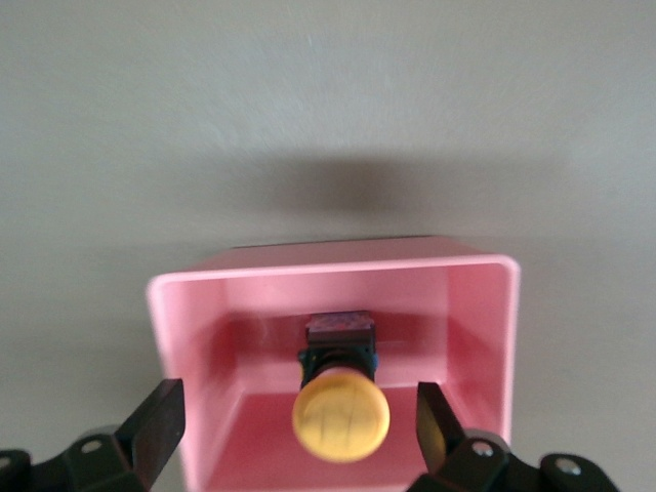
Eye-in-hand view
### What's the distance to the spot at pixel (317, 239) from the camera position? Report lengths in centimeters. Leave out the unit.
23.0

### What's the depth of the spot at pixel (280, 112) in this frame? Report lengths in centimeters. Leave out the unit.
21.4

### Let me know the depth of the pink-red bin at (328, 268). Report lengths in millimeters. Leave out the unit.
164

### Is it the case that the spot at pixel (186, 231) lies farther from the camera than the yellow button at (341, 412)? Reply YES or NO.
YES

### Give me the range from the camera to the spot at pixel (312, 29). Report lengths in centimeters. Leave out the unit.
20.4

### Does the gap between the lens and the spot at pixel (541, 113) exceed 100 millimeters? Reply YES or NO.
YES

